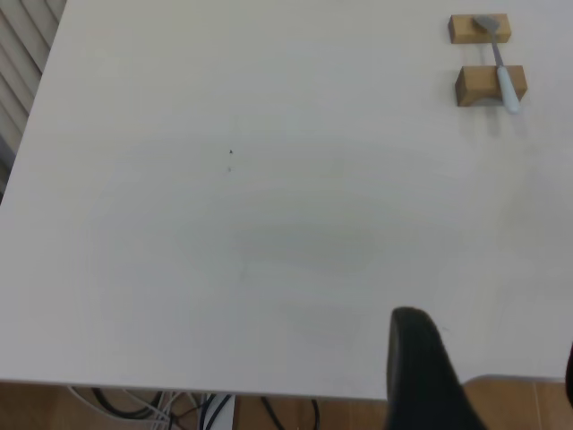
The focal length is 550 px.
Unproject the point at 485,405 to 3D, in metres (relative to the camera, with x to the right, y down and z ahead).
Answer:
(0.407, 0.388, 1.168)

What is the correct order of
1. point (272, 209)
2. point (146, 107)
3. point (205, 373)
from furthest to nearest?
point (146, 107) → point (272, 209) → point (205, 373)

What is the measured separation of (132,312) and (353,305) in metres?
0.19

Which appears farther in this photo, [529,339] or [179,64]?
[179,64]

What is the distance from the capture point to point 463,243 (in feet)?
1.64

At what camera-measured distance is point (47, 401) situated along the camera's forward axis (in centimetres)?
125.4

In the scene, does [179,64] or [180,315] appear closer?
[180,315]

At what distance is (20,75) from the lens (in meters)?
0.76

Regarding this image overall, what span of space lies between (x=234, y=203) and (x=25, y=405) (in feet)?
3.31

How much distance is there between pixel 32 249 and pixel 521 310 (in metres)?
0.44

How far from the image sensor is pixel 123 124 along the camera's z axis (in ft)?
1.85

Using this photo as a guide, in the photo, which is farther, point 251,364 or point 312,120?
point 312,120

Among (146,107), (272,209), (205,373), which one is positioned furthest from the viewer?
(146,107)

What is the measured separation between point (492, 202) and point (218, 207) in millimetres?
257

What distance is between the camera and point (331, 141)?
54.9cm

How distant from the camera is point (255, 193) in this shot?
0.53 m

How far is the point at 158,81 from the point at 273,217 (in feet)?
0.67

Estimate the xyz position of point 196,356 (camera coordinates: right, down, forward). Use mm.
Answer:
(-80, 113, 460)

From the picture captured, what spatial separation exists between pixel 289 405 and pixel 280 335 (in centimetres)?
78.8

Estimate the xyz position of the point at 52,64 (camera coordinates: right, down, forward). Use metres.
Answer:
(-0.259, -0.169, 0.598)

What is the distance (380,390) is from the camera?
0.45 meters

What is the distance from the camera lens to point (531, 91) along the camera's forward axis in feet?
1.86

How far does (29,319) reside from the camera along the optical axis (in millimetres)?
477
